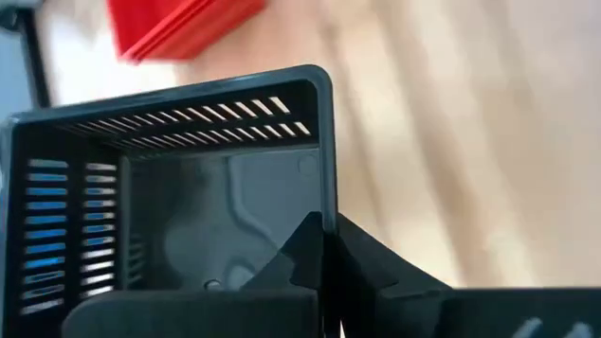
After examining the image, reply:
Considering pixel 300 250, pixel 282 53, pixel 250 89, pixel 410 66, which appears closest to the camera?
pixel 300 250

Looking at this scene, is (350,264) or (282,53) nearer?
(350,264)

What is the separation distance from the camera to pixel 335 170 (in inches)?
3.63

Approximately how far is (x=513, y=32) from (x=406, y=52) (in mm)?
67

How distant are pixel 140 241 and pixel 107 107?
0.09 m

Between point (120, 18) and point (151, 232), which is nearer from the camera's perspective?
point (151, 232)

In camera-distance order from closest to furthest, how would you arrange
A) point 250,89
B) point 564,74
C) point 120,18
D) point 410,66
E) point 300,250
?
point 300,250
point 250,89
point 564,74
point 410,66
point 120,18

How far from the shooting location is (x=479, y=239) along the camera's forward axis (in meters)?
0.21

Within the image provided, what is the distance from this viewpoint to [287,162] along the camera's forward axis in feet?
0.50

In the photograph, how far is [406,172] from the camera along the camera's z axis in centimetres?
23.2

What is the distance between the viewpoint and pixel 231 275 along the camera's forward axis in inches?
6.20

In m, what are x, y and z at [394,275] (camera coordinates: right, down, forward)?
(0.019, 0.021, 0.061)

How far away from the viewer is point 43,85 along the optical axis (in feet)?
1.69

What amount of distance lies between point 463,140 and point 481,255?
8.0 cm

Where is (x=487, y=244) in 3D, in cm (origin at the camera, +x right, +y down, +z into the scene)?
(12.8, 5.2, 20.7)

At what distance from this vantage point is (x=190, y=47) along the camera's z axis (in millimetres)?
321

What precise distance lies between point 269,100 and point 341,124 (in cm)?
15.4

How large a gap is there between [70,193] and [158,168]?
0.04 m

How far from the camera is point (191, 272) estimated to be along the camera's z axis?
0.17 metres

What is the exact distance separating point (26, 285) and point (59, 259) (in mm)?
16

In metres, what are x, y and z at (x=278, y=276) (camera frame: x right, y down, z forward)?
(-0.004, 0.022, 0.061)

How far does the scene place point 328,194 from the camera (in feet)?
0.30

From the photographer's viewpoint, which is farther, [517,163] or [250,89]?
[517,163]
